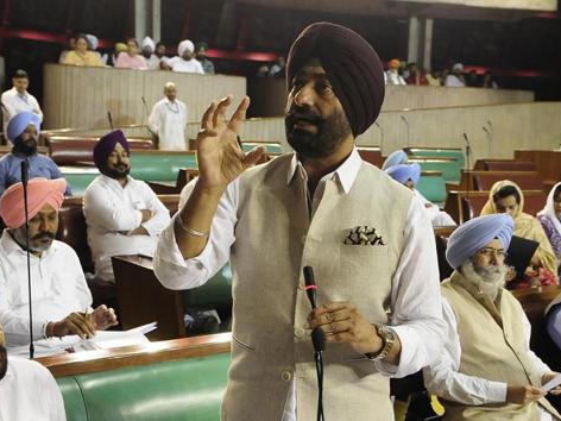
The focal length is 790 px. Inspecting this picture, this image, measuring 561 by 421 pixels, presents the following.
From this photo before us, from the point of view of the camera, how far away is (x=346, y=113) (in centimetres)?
111

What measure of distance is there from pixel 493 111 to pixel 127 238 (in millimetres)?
10545

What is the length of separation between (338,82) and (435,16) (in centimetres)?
1461

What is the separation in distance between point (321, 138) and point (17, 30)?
1266cm

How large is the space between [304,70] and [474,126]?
42.3ft

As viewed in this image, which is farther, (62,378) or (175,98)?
(175,98)

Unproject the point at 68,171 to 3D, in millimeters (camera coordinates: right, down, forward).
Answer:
(-1463, -266, 5404)

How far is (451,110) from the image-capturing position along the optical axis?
13.3m

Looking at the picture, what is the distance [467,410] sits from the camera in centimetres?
248

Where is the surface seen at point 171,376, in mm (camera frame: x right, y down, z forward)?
(-257, 392, 1857)

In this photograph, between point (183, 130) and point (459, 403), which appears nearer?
point (459, 403)

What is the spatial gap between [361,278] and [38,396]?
854mm

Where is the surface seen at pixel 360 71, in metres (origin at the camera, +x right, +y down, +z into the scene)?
(0.11, -0.20, 1.11)

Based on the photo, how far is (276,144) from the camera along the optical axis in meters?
9.13

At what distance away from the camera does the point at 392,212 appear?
1136 mm

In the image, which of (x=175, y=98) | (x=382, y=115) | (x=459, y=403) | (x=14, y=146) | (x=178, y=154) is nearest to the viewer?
(x=459, y=403)

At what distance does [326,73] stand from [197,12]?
45.2 ft

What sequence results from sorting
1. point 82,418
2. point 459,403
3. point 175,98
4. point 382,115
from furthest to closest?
point 382,115 → point 175,98 → point 459,403 → point 82,418

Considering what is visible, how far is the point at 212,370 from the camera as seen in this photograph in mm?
1927

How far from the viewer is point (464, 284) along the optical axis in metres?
2.69

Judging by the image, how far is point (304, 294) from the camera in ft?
3.61

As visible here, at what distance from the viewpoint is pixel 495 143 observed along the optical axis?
1373 centimetres

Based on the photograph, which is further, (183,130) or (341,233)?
(183,130)
